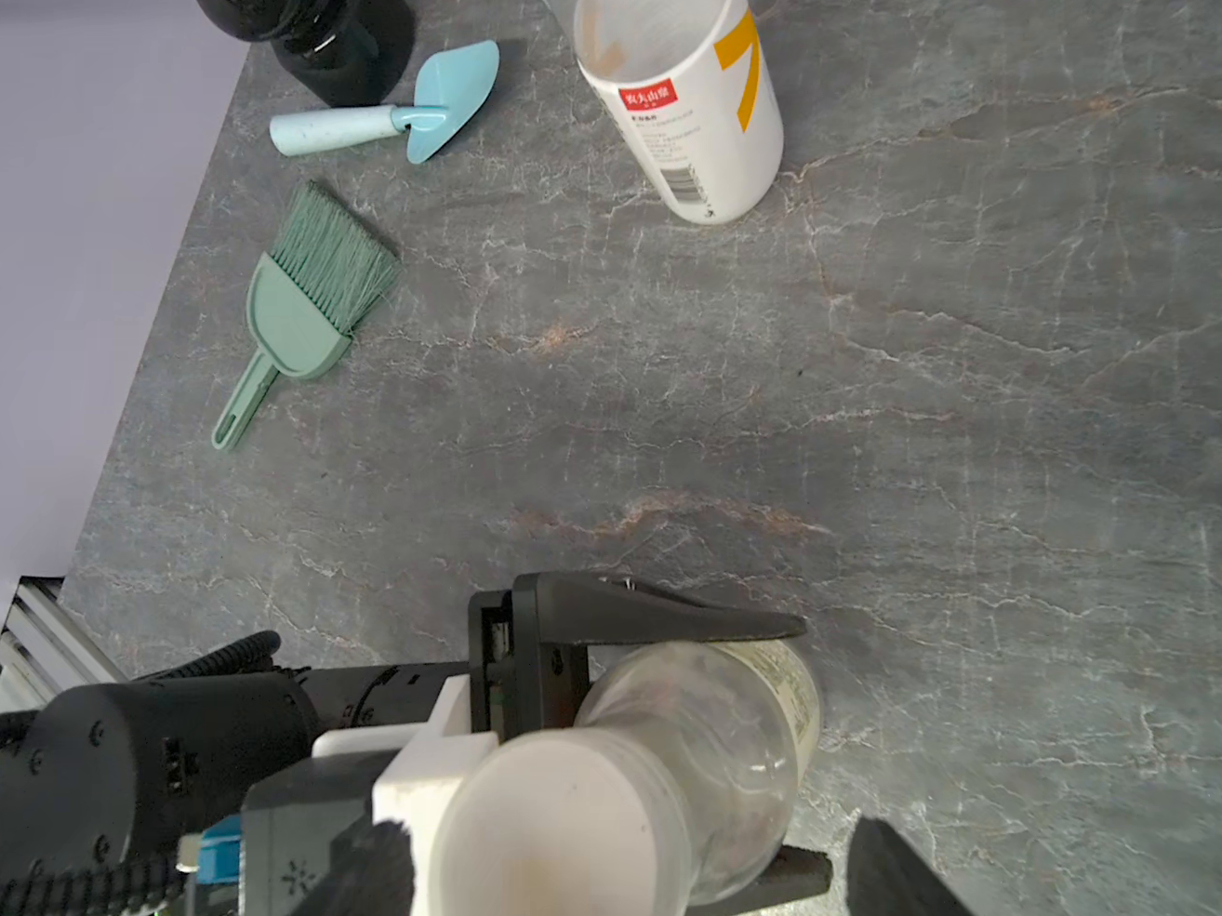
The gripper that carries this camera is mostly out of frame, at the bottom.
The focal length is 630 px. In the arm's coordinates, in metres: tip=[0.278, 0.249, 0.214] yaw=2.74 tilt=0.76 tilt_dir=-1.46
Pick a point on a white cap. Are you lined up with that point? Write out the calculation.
White cap: at (560, 880)
Spot straight below the gripper: (628, 863)
Gap right in the picture ≈ -0.011 m
Gap up in the picture ≈ -0.003 m
Picture right, in the arm's axes = (cos(yaw), sin(yaw)) = (cos(2.74), sin(2.74)) = (-0.920, 0.391)
Picture up, in the arm's axes = (-sin(yaw), cos(yaw)) = (-0.391, -0.920)
Move = gap right * picture right + gap up * picture up = -0.011 * (-0.920, 0.391) + (-0.003) * (-0.391, -0.920) = (0.011, -0.002) m
Goal = tip + move = (0.278, 0.249) + (0.011, -0.002) = (0.289, 0.247) m
Length of the move = sqrt(0.011^2 + (-0.002)^2) = 0.011 m
Lined up (within 0.02 m)? 0.011 < 0.02, so yes
